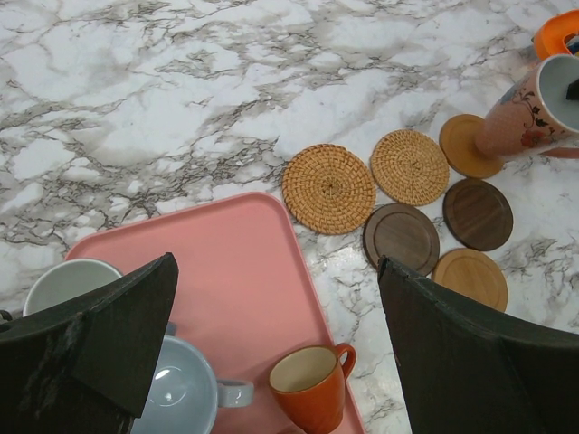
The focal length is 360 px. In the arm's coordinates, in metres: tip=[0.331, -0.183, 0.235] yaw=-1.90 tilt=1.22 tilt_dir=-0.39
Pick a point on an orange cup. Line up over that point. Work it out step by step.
Orange cup: pixel (308, 384)
Spot straight below the gripper: (248, 311)
Error right in the image ≈ 0.050 m
Error up in the image ≈ -0.063 m
Image right, in the arm's axes = (cos(yaw), sin(yaw)) = (cos(-1.90), sin(-1.90)) = (-0.323, -0.946)
Image up, in the arm's axes = (-sin(yaw), cos(yaw)) = (0.946, -0.323)
Move = error right × image right + error up × image up = 0.050 × (-0.323, -0.946) + (-0.063) × (0.946, -0.323) = (-0.076, -0.027) m
Goal = tip + move = (0.331, -0.183) + (-0.076, -0.027) = (0.255, -0.210) m
Length of the move = √((-0.076)² + (-0.027)²) = 0.081 m
Already lined up (within 0.02 m)? 0.081 ≥ 0.02, so no
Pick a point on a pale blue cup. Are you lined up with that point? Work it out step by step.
Pale blue cup: pixel (181, 398)
Spot straight below the gripper: (248, 311)
Error right in the image ≈ -0.053 m
Error up in the image ≈ -0.072 m
Image right, in the arm's axes = (cos(yaw), sin(yaw)) = (cos(-1.90), sin(-1.90)) = (-0.323, -0.946)
Image up, in the arm's axes = (-sin(yaw), cos(yaw)) = (0.946, -0.323)
Move = error right × image right + error up × image up = -0.053 × (-0.323, -0.946) + (-0.072) × (0.946, -0.323) = (-0.051, 0.073) m
Goal = tip + move = (0.331, -0.183) + (-0.051, 0.073) = (0.280, -0.110) m
Length of the move = √((-0.051)² + 0.073²) = 0.089 m
Lined up (within 0.02 m)? 0.089 ≥ 0.02, so no
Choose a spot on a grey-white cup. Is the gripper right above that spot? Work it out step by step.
Grey-white cup: pixel (68, 285)
Spot straight below the gripper: (248, 311)
Error right in the image ≈ -0.141 m
Error up in the image ≈ 0.011 m
Image right, in the arm's axes = (cos(yaw), sin(yaw)) = (cos(-1.90), sin(-1.90)) = (-0.323, -0.946)
Image up, in the arm's axes = (-sin(yaw), cos(yaw)) = (0.946, -0.323)
Move = error right × image right + error up × image up = -0.141 × (-0.323, -0.946) + 0.011 × (0.946, -0.323) = (0.056, 0.130) m
Goal = tip + move = (0.331, -0.183) + (0.056, 0.130) = (0.387, -0.053) m
Length of the move = √(0.056² + 0.130²) = 0.142 m
Lined up (within 0.02 m)? 0.142 ≥ 0.02, so no
